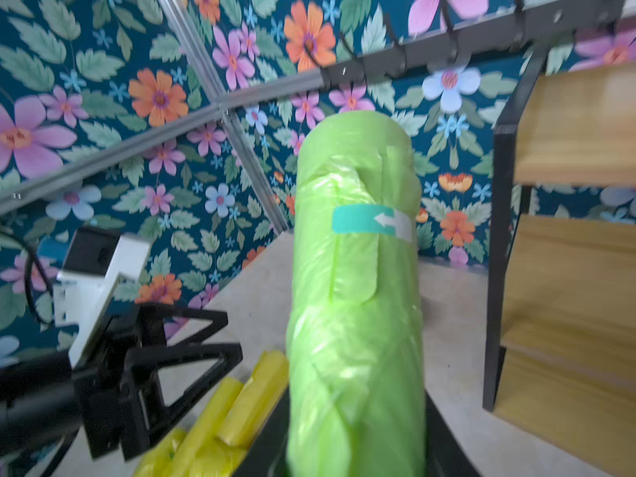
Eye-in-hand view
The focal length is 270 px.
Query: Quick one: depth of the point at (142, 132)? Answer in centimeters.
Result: 66.8 centimeters
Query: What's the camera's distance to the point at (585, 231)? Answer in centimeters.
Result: 29.3 centimeters
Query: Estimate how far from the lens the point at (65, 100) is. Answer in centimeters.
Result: 58.1 centimeters
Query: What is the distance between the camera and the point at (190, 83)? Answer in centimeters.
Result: 71.8 centimeters
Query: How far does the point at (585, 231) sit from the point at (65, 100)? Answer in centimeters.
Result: 90.5 centimeters
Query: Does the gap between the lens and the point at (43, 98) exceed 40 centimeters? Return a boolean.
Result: true
